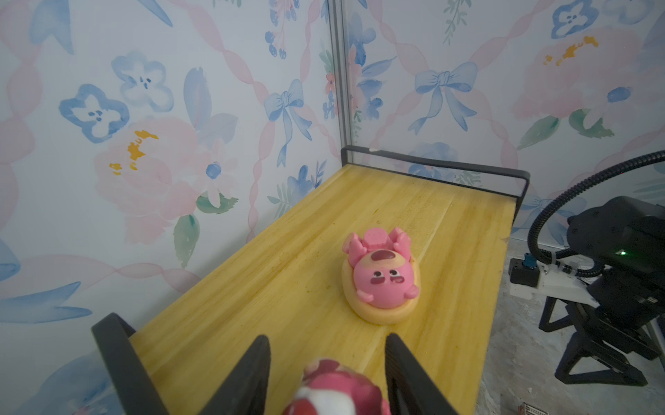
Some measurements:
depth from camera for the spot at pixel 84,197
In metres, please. It's 0.293 m away.
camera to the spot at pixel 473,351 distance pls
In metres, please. About 0.130 m from the camera.
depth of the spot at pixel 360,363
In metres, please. It's 0.133 m away.
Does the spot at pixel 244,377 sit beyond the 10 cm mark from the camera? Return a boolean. false
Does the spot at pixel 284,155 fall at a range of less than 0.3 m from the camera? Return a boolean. false
